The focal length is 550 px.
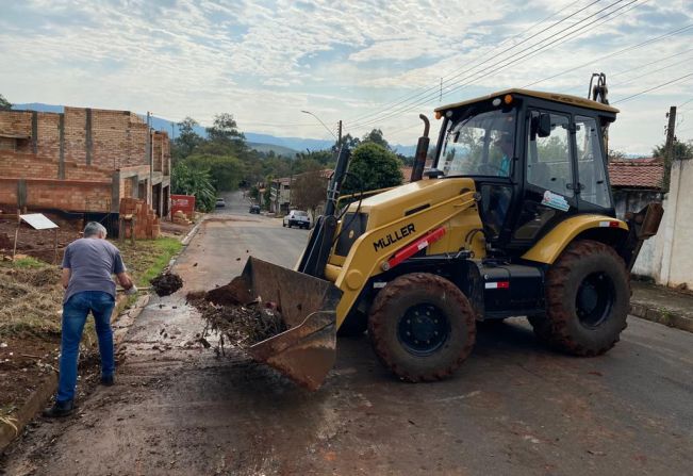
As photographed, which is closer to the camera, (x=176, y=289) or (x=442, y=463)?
(x=442, y=463)

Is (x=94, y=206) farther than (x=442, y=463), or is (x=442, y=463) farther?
(x=94, y=206)

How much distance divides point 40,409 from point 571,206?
5849 millimetres

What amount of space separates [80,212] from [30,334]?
13275 millimetres

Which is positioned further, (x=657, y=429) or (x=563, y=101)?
(x=563, y=101)

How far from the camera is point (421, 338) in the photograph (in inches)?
213

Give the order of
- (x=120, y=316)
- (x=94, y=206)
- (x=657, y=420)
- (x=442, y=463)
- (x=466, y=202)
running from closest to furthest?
(x=442, y=463), (x=657, y=420), (x=466, y=202), (x=120, y=316), (x=94, y=206)

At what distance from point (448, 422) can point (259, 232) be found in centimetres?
2551

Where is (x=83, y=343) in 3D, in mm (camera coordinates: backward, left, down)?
(-6199, 2951, 1183)

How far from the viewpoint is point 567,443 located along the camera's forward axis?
13.8 feet

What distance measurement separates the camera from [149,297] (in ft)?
31.2

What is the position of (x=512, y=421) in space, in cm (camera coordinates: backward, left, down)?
(-461, -139, 153)

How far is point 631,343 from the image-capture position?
24.1 ft

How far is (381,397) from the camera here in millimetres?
5023

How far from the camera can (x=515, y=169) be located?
20.1ft

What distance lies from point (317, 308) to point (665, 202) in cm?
1013

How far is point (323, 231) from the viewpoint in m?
5.97

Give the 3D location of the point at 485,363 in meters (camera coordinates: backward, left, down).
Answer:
(-6.16, -1.56, 1.40)

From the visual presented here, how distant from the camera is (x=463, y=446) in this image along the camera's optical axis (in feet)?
13.6

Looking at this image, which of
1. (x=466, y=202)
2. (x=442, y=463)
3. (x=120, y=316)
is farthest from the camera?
(x=120, y=316)

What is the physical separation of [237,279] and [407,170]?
3635 cm

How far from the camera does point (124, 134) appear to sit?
29.6 m

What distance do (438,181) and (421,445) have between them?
10.0ft
